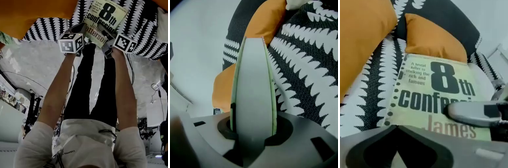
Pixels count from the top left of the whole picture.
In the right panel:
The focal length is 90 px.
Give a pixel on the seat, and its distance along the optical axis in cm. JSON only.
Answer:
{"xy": [368, 87], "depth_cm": 13.7}

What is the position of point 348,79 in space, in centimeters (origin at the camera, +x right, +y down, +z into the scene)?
(-10.7, -0.6, 9.5)

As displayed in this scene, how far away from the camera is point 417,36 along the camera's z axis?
280 millimetres

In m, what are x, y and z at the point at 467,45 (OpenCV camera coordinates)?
(0.307, -0.254, 0.583)

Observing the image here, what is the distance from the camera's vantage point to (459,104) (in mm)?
121

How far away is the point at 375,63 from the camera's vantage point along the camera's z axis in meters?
0.18

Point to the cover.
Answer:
(437, 90)

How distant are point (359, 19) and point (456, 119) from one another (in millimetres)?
207

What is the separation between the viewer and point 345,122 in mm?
86

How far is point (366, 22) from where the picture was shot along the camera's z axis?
10.8 centimetres

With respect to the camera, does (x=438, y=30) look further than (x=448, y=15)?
No

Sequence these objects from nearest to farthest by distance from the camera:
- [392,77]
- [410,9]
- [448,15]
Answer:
1. [392,77]
2. [410,9]
3. [448,15]

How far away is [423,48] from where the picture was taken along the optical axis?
0.962 ft

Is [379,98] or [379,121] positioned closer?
[379,121]

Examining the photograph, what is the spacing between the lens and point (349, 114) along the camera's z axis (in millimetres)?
94

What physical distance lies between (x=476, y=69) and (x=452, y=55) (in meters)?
0.20

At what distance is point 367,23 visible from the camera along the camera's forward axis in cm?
11.1

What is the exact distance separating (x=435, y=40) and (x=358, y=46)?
10.74 inches

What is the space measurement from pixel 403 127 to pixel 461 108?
78 millimetres
